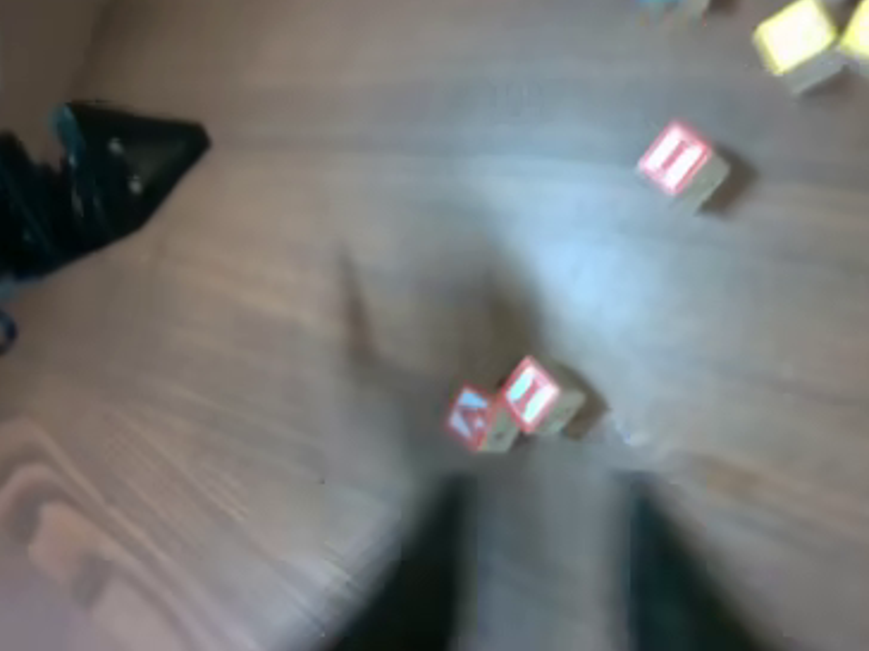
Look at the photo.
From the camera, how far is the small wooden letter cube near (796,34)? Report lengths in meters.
0.376
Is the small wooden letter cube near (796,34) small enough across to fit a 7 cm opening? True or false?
true
